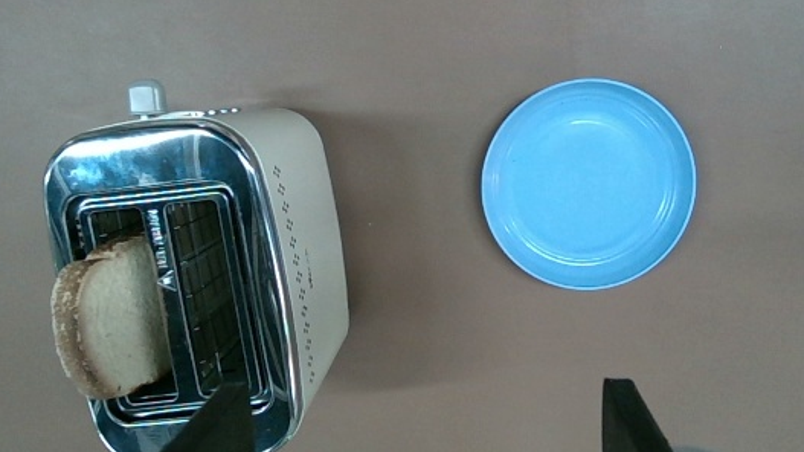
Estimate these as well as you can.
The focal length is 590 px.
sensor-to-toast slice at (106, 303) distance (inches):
14.8
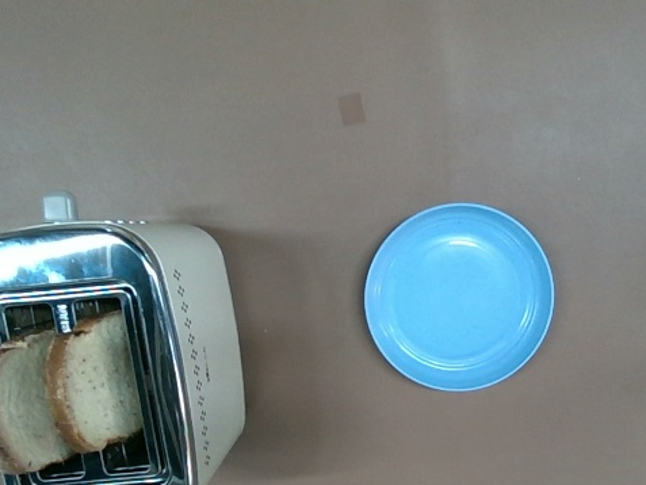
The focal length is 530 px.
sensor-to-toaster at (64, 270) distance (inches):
15.0
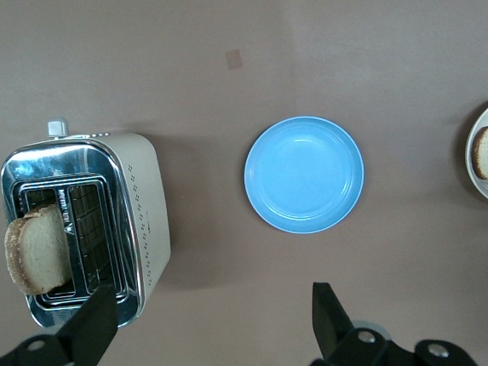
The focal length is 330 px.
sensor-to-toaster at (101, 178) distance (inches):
15.3
